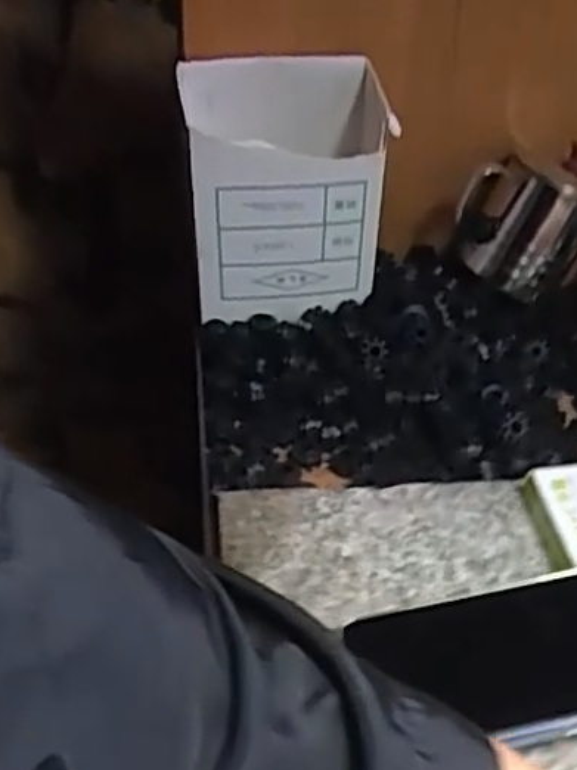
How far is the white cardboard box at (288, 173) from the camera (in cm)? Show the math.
Edges: (288, 56), (288, 320)
Real size ≈ 16.8 cm
Size in pixels = 320 - 56 = 264 px
Focal length ≈ 900 px
Distance = focal length * real size / size in pixels = 900 * 16.8 / 264 = 57.3 cm
